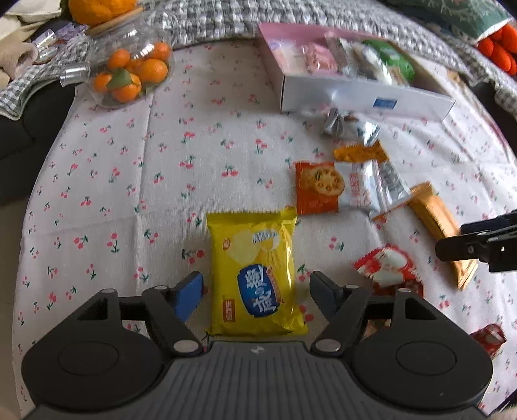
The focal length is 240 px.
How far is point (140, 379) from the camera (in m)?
0.04
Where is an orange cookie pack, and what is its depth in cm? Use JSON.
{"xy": [318, 187], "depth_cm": 18.5}
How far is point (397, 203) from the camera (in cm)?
18.2
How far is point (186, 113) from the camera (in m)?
0.25
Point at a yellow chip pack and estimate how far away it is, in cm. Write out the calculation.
Position in the image: (255, 268)
Endpoints: (252, 213), (258, 335)
Size in pixels = √((258 - 252)² + (335 - 213)²) = 122 px
Real size ≈ 7.6 cm
Depth = focal length × real size / size in pixels = 240 × 7.6 / 122 = 15.0 cm
